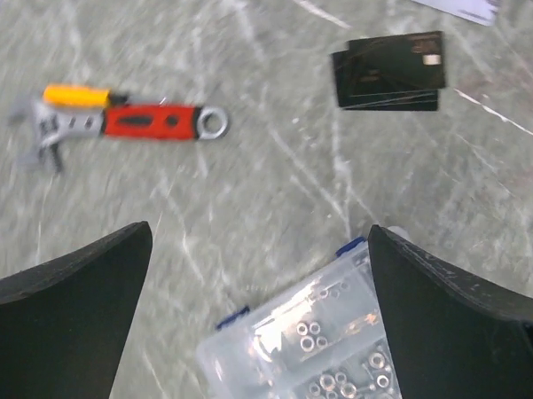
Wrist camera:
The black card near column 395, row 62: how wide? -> Roughly 5.3 cm.
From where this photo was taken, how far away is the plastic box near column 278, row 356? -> Its depth is about 33.5 cm.
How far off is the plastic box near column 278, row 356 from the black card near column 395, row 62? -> About 28.3 cm apart.
